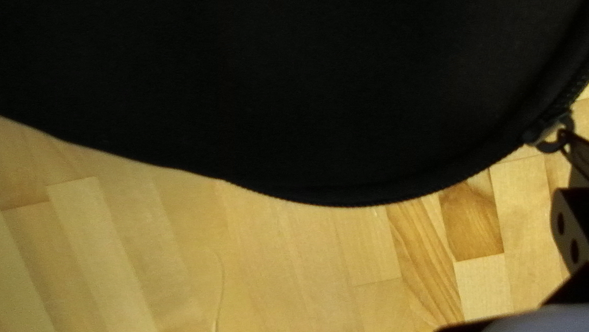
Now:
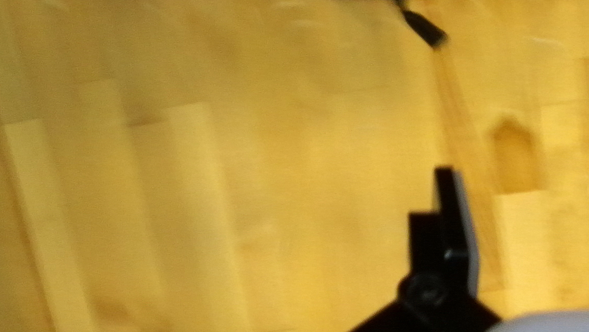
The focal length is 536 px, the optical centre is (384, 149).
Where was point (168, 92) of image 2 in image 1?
[46, 168]
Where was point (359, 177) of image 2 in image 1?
[293, 251]
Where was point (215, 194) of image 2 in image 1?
[123, 279]
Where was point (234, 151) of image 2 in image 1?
[139, 231]
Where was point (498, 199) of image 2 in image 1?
[457, 266]
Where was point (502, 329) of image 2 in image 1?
on the gripper
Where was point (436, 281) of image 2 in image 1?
on the gripper
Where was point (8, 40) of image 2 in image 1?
out of view
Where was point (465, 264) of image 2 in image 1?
on the gripper
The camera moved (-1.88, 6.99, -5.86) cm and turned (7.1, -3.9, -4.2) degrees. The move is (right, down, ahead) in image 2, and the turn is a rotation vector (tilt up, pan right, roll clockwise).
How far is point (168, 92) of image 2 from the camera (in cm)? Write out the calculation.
Same point in image 1: (46, 168)
Lens distortion: small
With the camera's turn undone = (46, 168) rotated by (-7.1, 3.9, 4.2) degrees = (89, 210)
Parallax in y = 210 - 92 = 118 px
Pixels from centre = 210 - 149 = 61 px
Depth = (focal length * move down - pixels from centre * move ahead) / parallax = (536 * 6.99 - 61 * (-5.86)) / 118 = (3746.64 - (-357.46)) / 118 = 4104.1 / 118 = 34.8 cm
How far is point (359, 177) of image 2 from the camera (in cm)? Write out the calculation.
Same point in image 1: (293, 251)
Lens distortion: small
With the camera's turn undone = (293, 251) rotated by (-7.1, 3.9, 4.2) degrees = (318, 315)
Parallax in y = 315 - 177 = 138 px
Pixels from centre = 315 - 149 = 166 px
Depth = (focal length * move down - pixels from centre * move ahead) / parallax = (536 * 6.99 - 166 * (-5.86)) / 138 = (3746.64 - (-972.76)) / 138 = 4719.4 / 138 = 34.2 cm
